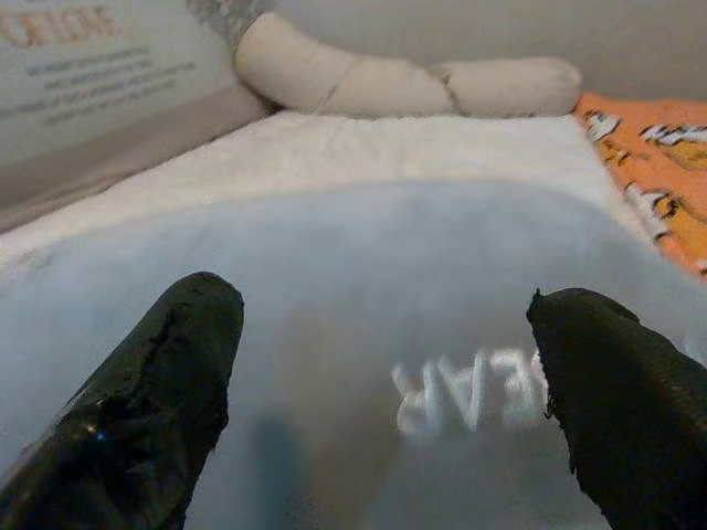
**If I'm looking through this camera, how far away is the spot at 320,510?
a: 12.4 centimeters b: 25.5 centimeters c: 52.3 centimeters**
a

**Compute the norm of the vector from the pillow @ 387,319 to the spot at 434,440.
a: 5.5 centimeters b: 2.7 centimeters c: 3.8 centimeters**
c

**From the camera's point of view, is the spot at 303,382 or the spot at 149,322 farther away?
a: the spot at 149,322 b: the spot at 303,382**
b

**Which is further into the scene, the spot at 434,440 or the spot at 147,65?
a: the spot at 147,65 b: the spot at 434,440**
a

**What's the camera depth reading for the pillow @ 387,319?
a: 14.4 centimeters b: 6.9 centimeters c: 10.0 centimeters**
a

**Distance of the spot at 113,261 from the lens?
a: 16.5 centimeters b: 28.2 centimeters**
a

